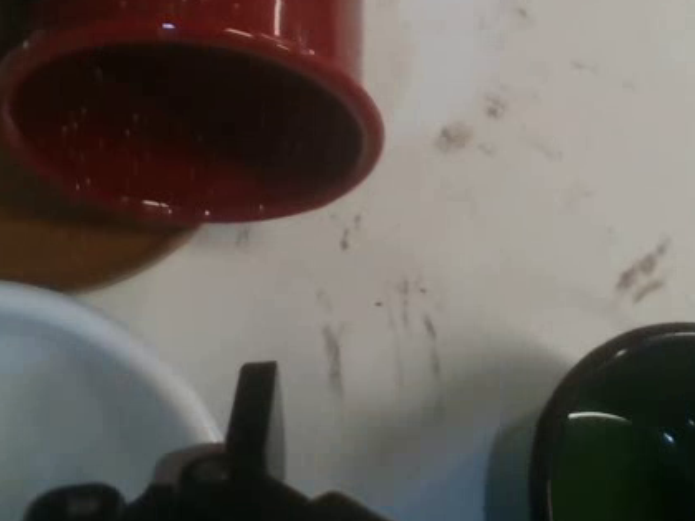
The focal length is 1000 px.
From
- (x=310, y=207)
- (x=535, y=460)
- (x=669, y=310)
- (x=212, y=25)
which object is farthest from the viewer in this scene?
(x=669, y=310)

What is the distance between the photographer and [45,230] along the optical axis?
327mm

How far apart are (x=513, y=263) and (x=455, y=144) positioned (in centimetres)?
4.8

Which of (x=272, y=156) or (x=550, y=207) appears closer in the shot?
(x=272, y=156)

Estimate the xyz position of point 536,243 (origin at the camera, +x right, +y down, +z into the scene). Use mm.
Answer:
(67, -6, 354)

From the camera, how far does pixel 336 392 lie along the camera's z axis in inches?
12.95

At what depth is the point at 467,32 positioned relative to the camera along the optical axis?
37.5cm

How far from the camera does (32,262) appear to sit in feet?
1.062

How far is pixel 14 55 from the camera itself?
0.742 feet

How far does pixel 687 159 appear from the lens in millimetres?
372

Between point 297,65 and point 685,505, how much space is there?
0.195 meters

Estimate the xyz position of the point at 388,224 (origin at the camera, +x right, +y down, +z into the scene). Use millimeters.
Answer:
(14, -13, 349)

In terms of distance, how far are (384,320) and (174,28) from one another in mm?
151

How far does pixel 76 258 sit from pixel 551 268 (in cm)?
16.2

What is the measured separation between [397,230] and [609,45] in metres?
0.114

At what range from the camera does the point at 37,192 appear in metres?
0.329

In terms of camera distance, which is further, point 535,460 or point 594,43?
point 594,43

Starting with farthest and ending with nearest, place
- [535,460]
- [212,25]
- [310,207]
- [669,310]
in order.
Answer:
[669,310] > [310,207] > [535,460] > [212,25]

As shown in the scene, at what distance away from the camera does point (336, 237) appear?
345mm

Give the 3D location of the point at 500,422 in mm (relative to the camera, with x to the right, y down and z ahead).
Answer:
(50, 53, 334)

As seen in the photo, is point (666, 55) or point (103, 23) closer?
point (103, 23)

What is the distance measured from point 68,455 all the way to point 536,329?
0.518 ft

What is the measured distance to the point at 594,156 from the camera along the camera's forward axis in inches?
14.47
